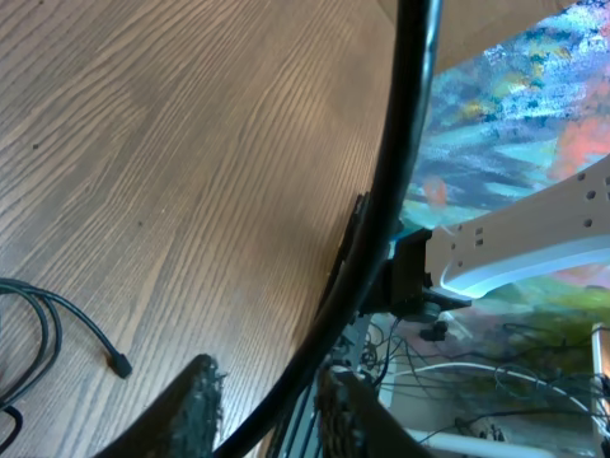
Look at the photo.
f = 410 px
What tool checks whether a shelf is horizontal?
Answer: A spirit level
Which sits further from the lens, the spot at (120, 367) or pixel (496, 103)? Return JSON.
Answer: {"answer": "pixel (496, 103)"}
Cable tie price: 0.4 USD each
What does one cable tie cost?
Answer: One cable tie costs 0.4 USD.
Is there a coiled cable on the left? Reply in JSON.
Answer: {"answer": "yes"}
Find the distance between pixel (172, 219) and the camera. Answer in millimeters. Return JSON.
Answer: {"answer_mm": 406}
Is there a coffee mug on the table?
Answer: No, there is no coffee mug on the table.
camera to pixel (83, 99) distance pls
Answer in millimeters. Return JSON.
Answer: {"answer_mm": 368}
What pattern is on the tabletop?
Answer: It has a brown wood grain pattern of fine, dark lines.
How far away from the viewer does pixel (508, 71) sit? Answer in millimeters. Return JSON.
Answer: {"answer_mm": 841}
